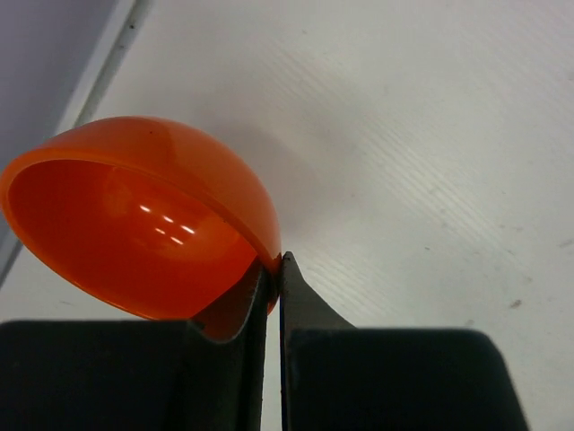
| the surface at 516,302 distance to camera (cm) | 24.5 |
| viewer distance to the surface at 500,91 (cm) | 20.9 |
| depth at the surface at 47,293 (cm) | 28.3 |
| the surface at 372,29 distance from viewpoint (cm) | 20.7 |
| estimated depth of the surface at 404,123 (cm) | 22.0 |
